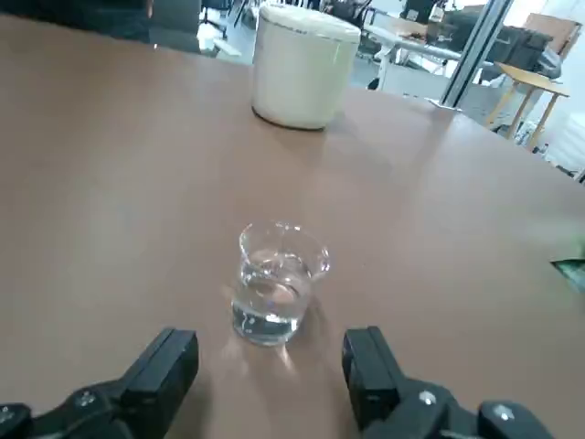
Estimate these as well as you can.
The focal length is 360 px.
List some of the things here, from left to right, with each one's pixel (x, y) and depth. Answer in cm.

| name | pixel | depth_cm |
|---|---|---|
| white cylindrical container | [303, 58] | 43.3 |
| white desk | [390, 41] | 233.3 |
| wooden stool | [535, 81] | 240.8 |

